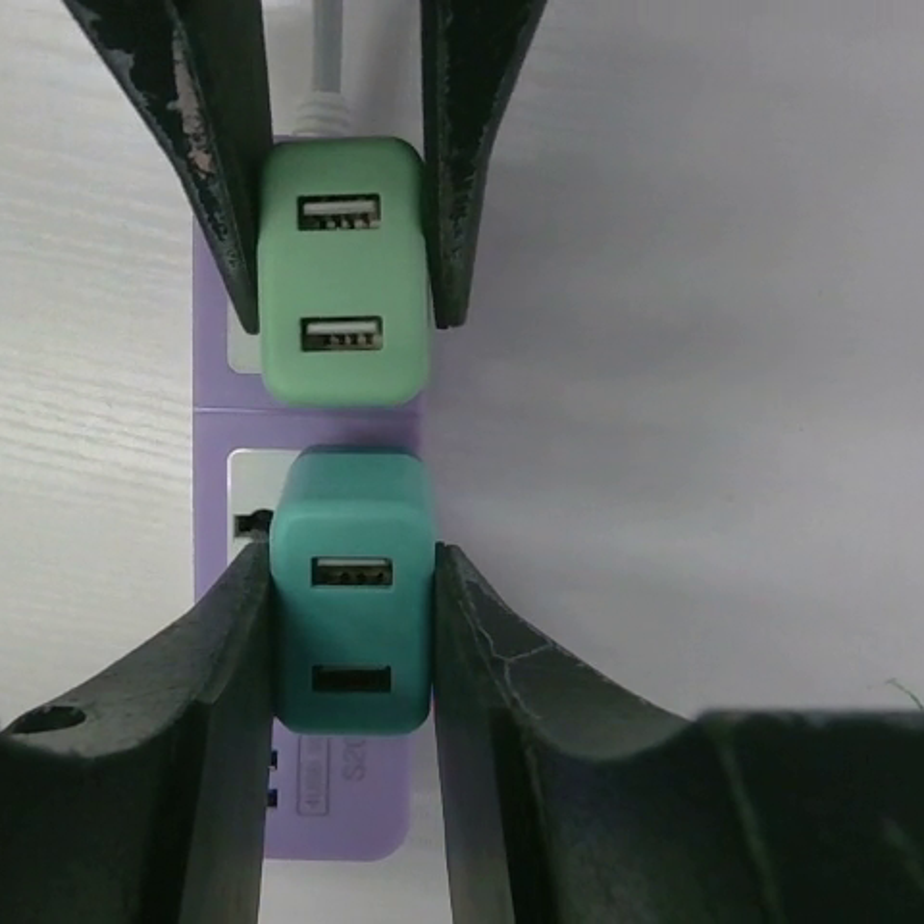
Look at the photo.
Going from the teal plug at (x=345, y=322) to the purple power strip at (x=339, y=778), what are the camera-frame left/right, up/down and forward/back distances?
Left by 0.2 centimeters, then down by 9.2 centimeters, then forward by 6.1 centimeters
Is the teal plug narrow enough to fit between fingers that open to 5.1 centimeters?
Yes
